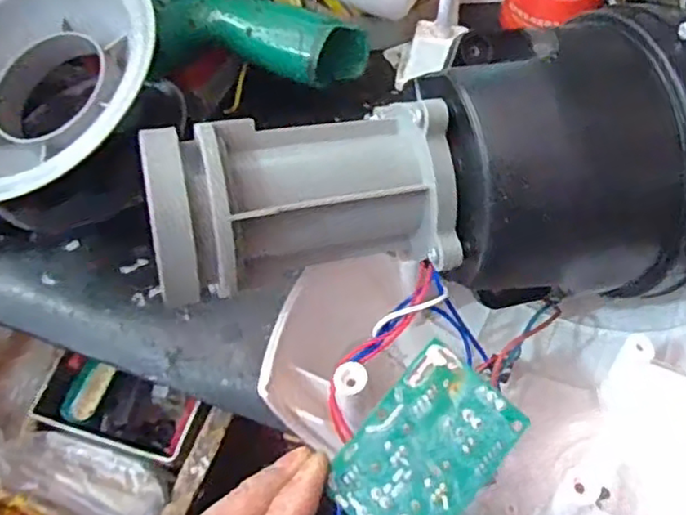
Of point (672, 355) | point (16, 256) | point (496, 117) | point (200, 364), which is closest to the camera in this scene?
point (496, 117)

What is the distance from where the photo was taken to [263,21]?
0.426 meters

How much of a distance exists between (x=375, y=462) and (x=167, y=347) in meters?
0.185

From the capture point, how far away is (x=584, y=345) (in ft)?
1.154

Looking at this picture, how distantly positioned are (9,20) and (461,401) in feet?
1.145

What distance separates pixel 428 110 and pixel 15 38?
29.1 centimetres

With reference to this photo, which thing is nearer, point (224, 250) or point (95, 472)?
point (224, 250)

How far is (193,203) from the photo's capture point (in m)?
0.234

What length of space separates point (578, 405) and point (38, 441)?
353mm

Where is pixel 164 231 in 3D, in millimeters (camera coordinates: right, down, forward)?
(-57, -10, 230)

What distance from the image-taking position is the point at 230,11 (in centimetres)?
43.4

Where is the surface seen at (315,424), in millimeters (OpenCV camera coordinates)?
(-9, 72, 305)

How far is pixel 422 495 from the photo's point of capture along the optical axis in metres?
0.254

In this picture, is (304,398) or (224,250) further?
(304,398)

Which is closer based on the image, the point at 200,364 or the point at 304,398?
the point at 304,398

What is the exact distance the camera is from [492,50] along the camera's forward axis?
0.279 m

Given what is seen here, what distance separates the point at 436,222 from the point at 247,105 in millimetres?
244

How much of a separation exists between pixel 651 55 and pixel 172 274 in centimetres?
20.5

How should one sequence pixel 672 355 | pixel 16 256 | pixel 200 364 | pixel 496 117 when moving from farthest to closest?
pixel 16 256, pixel 200 364, pixel 672 355, pixel 496 117

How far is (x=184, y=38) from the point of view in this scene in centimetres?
42.7

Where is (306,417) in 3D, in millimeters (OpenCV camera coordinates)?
(-13, 68, 303)

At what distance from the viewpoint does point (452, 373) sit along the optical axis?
0.841 ft

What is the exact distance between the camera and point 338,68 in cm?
43.3
